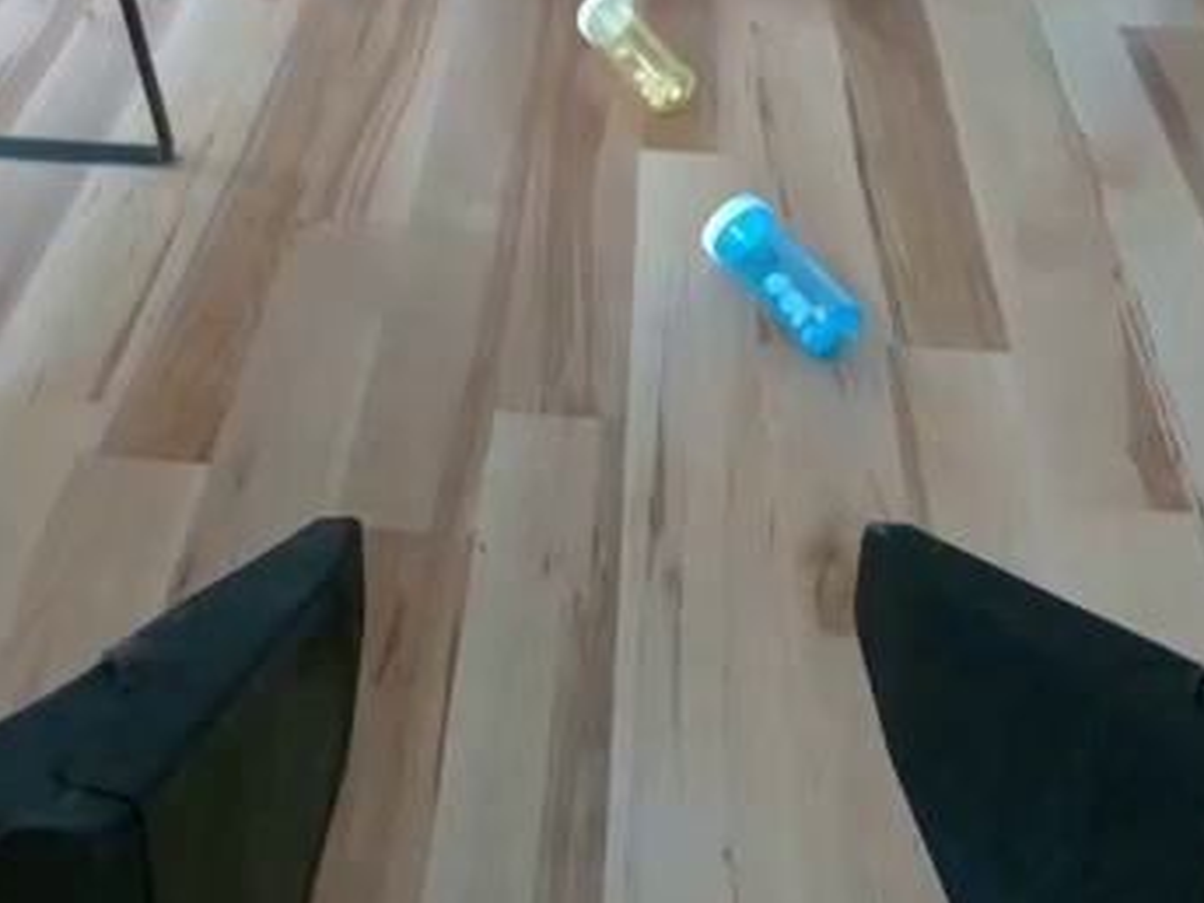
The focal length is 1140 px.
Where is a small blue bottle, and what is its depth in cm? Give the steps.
Position in the image: (750, 246)
Edges: (718, 209), (849, 340)
Apparent size = √((849 - 718)² + (340 - 209)²) = 185 px
True size ≈ 6.7 cm
Distance = focal length · true size / apparent size = 1140 · 6.7 / 185 = 41.3 cm
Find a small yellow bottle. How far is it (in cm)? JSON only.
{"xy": [610, 22], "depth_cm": 50.1}
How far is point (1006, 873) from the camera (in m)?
0.081
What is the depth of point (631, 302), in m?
0.415
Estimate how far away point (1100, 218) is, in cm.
44.5
